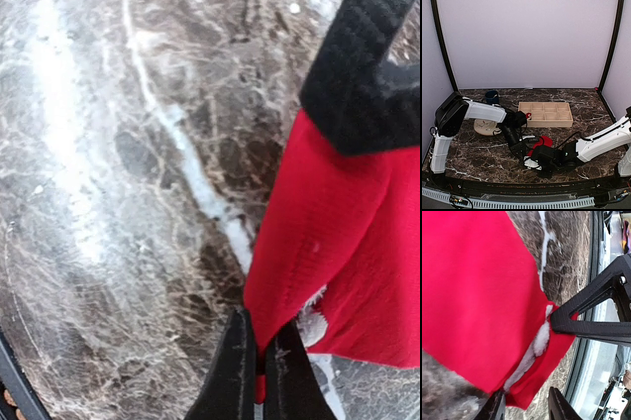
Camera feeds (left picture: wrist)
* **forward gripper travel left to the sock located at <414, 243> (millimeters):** 28
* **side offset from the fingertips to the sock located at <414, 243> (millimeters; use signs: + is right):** 50
